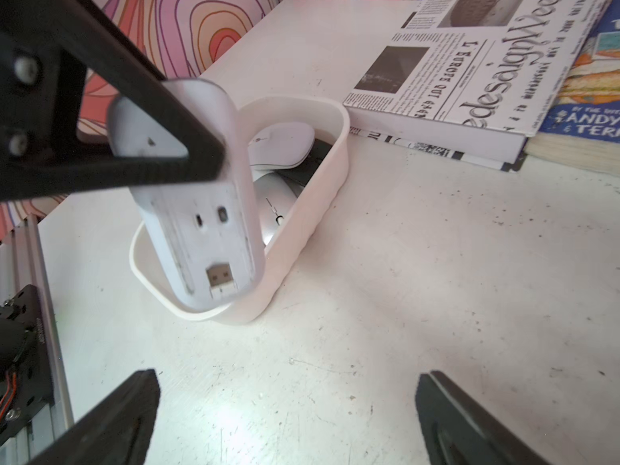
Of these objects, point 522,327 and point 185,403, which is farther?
point 185,403

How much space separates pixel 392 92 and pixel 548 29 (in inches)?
5.82

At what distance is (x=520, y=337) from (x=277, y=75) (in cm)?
47.7

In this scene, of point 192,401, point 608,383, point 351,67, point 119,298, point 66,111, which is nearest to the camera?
point 66,111

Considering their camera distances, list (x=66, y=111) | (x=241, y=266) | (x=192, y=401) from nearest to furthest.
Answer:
1. (x=66, y=111)
2. (x=241, y=266)
3. (x=192, y=401)

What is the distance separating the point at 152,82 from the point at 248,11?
2.336ft

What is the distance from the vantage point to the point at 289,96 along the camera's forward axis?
33.4cm

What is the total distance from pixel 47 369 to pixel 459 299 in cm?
44.4

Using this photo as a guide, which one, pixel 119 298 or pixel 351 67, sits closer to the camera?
pixel 119 298

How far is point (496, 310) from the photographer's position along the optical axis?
21.0 cm

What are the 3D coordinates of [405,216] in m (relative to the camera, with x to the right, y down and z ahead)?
(0.091, -0.014, 0.269)

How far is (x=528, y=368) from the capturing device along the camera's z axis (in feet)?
0.62

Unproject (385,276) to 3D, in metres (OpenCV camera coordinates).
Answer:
(0.066, 0.037, 0.245)

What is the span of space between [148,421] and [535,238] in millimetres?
278

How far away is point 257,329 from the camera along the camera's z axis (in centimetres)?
25.4

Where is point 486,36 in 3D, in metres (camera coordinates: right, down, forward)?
(0.187, -0.195, 0.301)

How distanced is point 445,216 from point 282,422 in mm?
217

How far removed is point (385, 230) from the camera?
26.7cm

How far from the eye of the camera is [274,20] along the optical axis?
0.60 m

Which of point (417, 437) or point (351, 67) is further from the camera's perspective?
point (351, 67)

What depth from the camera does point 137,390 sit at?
8.1 centimetres

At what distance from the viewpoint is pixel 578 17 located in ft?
0.90

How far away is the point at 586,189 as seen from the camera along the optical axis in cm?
23.5
